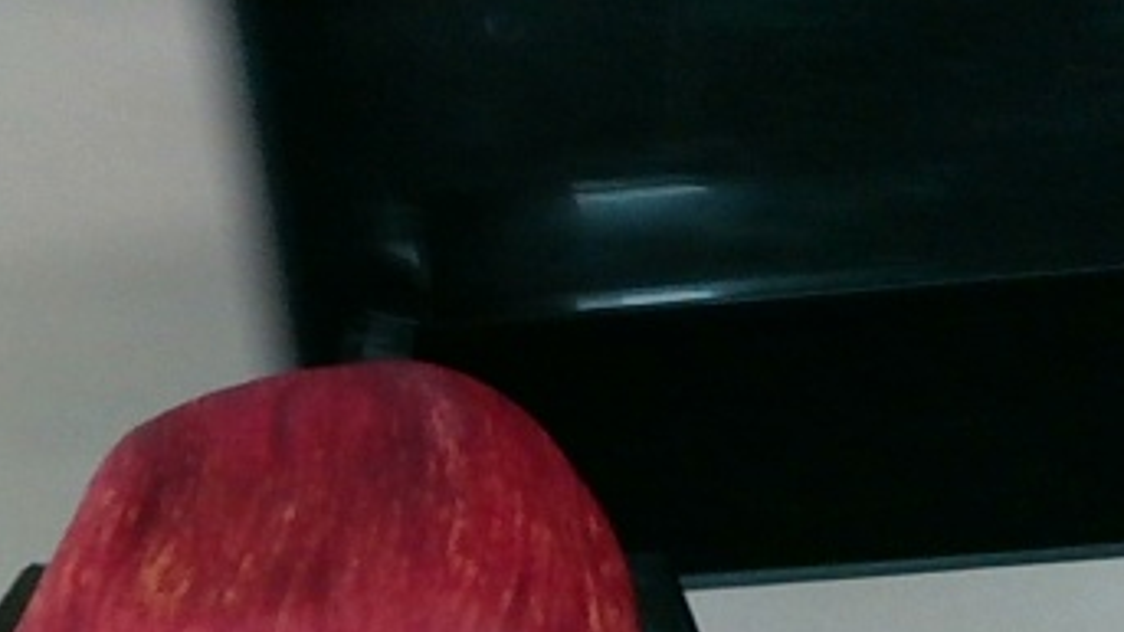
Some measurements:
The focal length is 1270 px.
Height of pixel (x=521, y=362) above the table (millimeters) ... 17
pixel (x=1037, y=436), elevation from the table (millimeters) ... 64
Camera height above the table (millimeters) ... 310
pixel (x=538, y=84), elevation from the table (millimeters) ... 0
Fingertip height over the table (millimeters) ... 185
